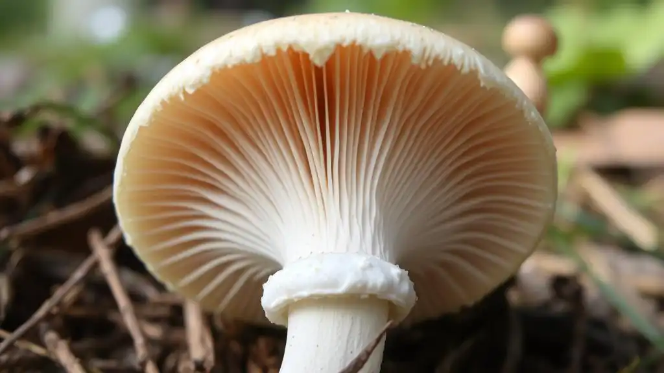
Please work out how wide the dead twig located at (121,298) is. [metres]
0.003 metres

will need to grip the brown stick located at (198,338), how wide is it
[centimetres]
0.5 centimetres

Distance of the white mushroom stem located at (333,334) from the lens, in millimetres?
159 millimetres

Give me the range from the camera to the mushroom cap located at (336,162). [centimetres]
16.5 centimetres

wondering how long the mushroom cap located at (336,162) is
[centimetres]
8.0 centimetres

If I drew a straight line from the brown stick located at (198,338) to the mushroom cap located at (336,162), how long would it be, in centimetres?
5.6 centimetres

